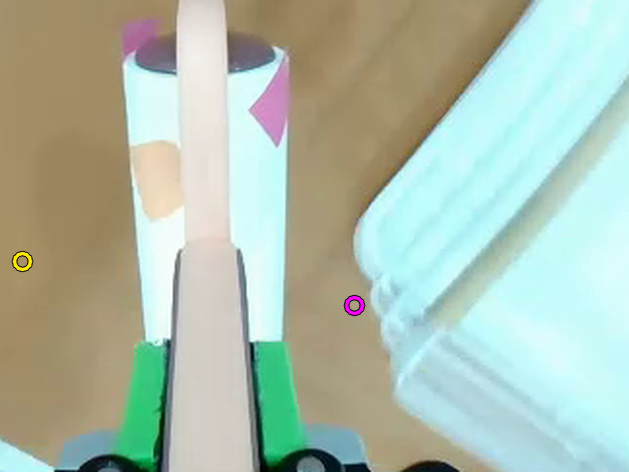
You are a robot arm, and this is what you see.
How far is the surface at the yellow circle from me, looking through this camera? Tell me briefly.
About 400 millimetres from the camera.
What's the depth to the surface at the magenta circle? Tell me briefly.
Estimated at 449 millimetres.
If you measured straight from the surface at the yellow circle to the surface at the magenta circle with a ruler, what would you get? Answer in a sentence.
I'd say 209 millimetres.
